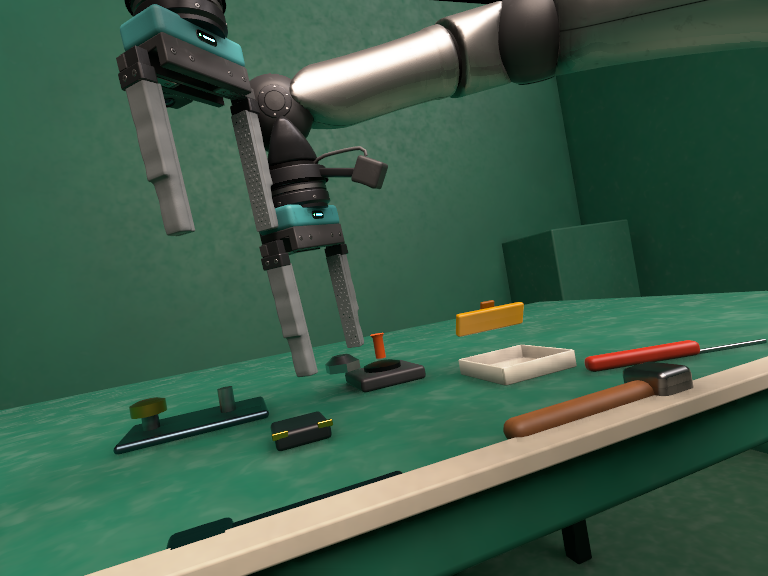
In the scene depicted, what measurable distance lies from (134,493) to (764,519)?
1.91 metres

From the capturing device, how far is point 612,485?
31.1 centimetres

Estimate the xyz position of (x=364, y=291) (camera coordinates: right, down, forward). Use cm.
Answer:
(-9.5, 1.7, 213.9)

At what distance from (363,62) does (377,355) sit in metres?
0.36

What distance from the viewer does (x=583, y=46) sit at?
0.38 m

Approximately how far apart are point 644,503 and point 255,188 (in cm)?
188.8

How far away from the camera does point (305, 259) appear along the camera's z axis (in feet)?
6.74

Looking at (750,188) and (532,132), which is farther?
(532,132)

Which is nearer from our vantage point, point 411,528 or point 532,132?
point 411,528

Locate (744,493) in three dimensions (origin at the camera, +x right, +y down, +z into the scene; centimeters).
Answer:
(131.3, 74.8, 159.5)

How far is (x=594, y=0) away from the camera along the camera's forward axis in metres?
0.36

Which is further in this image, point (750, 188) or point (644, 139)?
point (644, 139)

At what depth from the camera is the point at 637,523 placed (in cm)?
152.5

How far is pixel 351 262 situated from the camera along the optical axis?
2126mm

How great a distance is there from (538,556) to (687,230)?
61.57 inches

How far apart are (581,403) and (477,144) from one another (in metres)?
2.28

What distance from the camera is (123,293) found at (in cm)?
180.1

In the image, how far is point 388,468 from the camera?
0.31 m

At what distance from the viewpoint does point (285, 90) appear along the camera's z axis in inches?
15.04

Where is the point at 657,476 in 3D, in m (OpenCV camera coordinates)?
(0.203, 0.140, 0.326)

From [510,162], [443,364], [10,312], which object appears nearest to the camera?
[443,364]

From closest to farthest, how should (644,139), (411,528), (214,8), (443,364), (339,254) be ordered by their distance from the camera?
(411,528) → (214,8) → (339,254) → (443,364) → (644,139)

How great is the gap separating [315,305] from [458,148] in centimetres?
114.6
